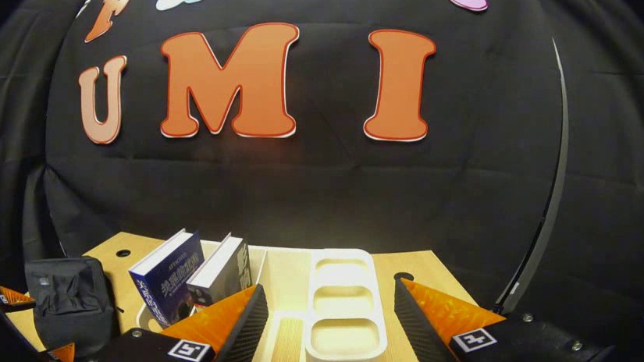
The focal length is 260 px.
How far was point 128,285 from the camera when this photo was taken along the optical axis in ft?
1.47

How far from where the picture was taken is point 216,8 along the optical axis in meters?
0.46

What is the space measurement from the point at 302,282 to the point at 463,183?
513 millimetres

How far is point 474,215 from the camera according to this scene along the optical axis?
656mm

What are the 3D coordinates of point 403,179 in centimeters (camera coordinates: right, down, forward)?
(21.0, -0.5, 62.4)

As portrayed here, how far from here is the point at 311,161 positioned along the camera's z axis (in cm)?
60.3

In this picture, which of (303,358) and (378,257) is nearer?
(303,358)

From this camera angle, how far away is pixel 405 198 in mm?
647

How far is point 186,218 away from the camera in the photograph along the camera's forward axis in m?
0.67

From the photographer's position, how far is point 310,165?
608 mm

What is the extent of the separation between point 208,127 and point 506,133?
800 mm

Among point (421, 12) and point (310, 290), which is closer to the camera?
point (310, 290)

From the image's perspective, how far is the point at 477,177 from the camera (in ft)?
2.02

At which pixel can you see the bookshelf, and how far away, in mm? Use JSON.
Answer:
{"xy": [337, 322], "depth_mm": 283}

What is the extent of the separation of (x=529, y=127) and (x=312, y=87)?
645 mm

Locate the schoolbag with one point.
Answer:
[68, 303]

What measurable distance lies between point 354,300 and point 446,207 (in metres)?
0.47

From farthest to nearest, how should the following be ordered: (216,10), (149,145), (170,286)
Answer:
(149,145) → (216,10) → (170,286)

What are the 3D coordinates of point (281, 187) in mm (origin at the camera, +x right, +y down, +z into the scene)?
(-102, 19, 632)

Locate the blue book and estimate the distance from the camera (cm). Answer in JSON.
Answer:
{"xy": [165, 279], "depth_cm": 27.4}
